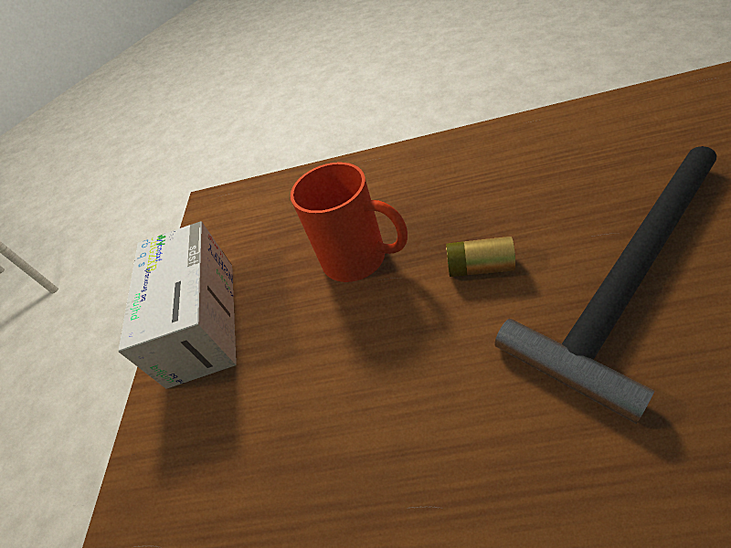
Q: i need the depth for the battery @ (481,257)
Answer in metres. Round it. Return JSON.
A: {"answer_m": 0.40}
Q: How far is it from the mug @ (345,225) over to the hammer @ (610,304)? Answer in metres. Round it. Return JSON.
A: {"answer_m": 0.23}
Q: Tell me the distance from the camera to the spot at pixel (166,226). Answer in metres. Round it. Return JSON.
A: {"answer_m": 1.72}
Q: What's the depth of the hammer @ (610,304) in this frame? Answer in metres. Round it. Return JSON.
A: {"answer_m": 0.35}
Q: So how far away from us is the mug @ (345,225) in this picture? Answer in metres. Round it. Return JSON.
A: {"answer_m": 0.40}
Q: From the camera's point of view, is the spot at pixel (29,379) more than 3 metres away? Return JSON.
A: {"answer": false}
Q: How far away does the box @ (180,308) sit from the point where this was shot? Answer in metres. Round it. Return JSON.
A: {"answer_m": 0.38}
